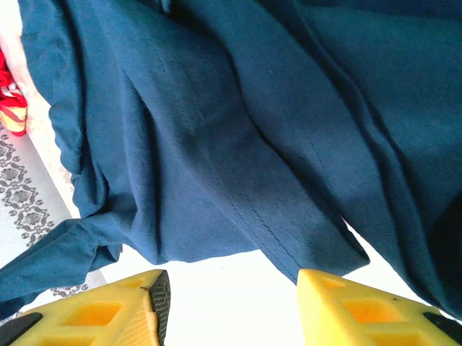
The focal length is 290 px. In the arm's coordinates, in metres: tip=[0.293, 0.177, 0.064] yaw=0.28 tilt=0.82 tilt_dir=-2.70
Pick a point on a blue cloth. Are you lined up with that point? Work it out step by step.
Blue cloth: pixel (225, 127)
Where the gripper would land, going straight down: (304, 224)
Offset right in the picture ≈ -0.037 m
Offset up in the picture ≈ 0.035 m
Picture right, in the arm's axes = (cos(yaw), sin(yaw)) = (cos(0.28), sin(0.28)) = (0.961, 0.276)
Picture up, in the arm's axes = (-sin(yaw), cos(yaw)) = (-0.276, 0.961)
Move = offset right × picture right + offset up × picture up = -0.037 × (0.961, 0.276) + 0.035 × (-0.276, 0.961) = (-0.045, 0.023) m
Target = tip + move = (0.293, 0.177) + (-0.045, 0.023) = (0.248, 0.200) m
Distance to move = √((-0.045)² + 0.023²) = 0.051 m
Lined up (within 0.02 m)? 0.051 ≥ 0.02, so no
